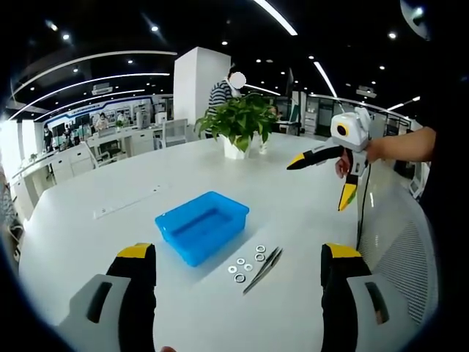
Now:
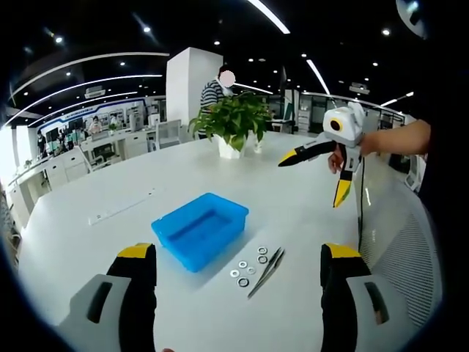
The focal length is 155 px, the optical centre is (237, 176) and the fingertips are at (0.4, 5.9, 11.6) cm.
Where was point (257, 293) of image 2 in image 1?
[253, 289]
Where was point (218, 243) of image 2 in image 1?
[218, 239]
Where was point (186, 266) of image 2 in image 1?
[186, 260]
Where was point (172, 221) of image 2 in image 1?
[175, 217]
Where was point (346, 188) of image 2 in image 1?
[351, 192]
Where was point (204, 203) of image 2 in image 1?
[206, 201]
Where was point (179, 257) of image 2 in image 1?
[180, 252]
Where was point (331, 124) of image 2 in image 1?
[338, 129]
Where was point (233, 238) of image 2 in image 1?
[233, 236]
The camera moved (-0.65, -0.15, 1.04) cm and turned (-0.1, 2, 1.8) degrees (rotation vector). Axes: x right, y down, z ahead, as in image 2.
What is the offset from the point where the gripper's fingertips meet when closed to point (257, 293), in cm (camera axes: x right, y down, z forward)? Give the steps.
Match in image 1: (253, 289)
Lens distortion: too large to triangulate
Depth: about 18.6 cm
Right of the camera: about 3.0 cm
Down from the camera: about 18.1 cm
From the fingertips = (right, down, depth) - fingertips = (3.0, 18.1, 18.6) - (0.4, 5.9, 11.6) = (2.6, 12.2, 7.0) cm
Between the fingers? no
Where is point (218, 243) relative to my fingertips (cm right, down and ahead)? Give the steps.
Match in image 1: (218, 239)
Lens distortion: small
Corrected for the turn = (218, 239) rotated by (0.1, -2, -1.8) degrees = (214, 240)
Shift in x = 214 - 218 = -4 px, too small to triangulate
Depth: about 25.1 cm
Right of the camera: about -3.4 cm
Down from the camera: about 11.6 cm
From the fingertips = (right, down, depth) - fingertips = (-3.4, 11.6, 25.1) - (0.4, 5.9, 11.6) = (-3.8, 5.7, 13.5) cm
Between the fingers? no
